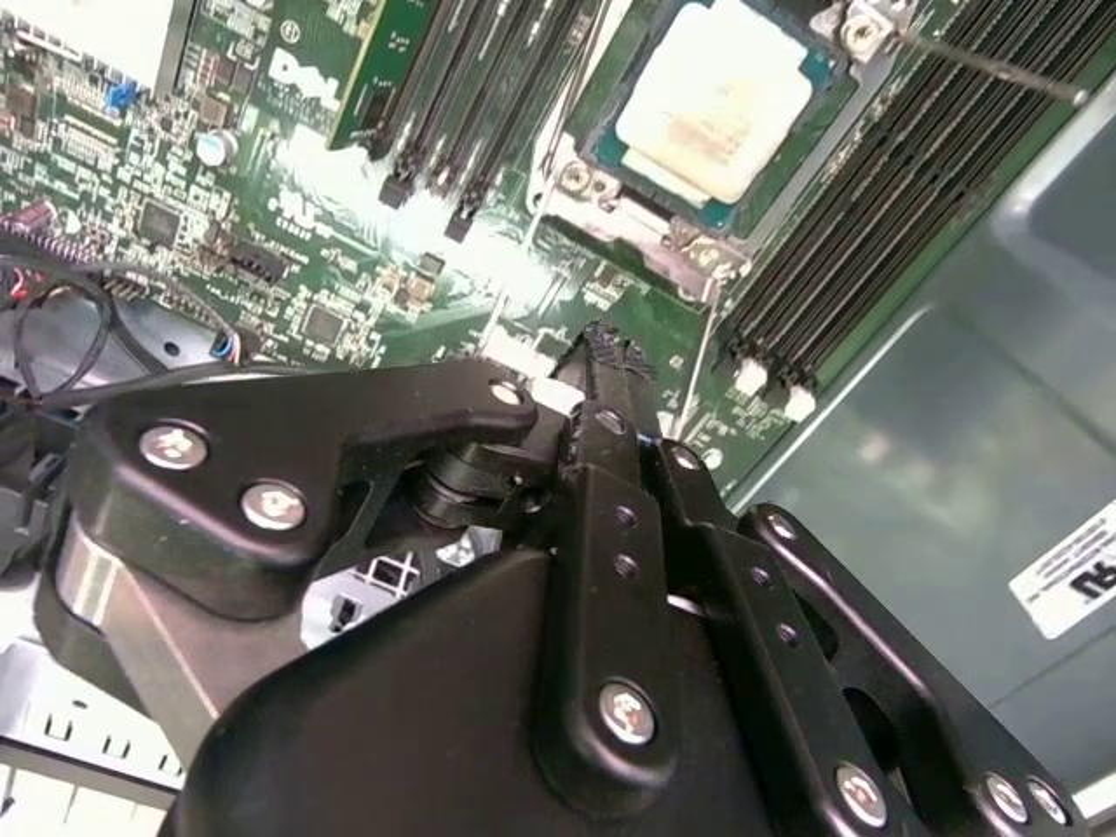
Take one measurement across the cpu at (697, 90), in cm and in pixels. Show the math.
Actual size ~ 4.3 cm
Opposite edges: (648, 59), (779, 144)
Apparent size = sqrt((779 - 648)**2 + (144 - 59)**2) = 156 px
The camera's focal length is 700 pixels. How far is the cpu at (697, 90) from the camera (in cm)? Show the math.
Distance from the camera = focal length * actual size / apparent size = 700 * 4.3 / 156 = 19.3 cm
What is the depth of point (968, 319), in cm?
19.9
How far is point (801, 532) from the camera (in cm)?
12.0
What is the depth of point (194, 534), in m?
0.063
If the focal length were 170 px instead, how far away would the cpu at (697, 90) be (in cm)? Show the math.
Distance from the camera = focal length * actual size / apparent size = 170 * 4.3 / 156 = 4.7 cm
